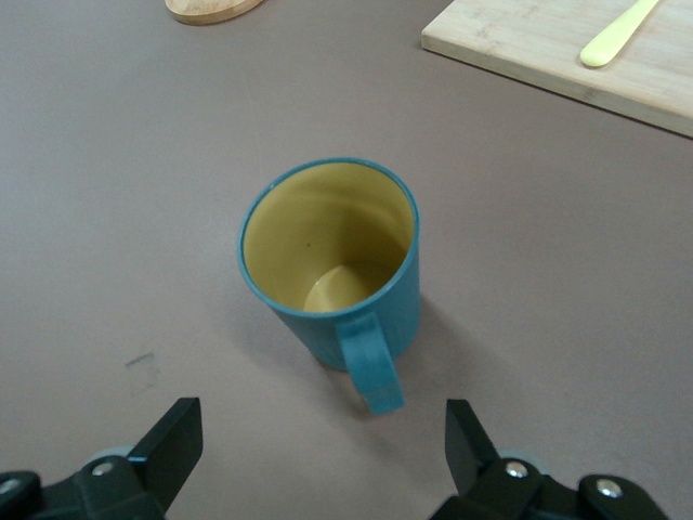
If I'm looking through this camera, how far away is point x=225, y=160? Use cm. 35.6 cm
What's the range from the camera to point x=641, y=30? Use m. 0.321 m
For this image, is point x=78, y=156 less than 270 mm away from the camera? Nope
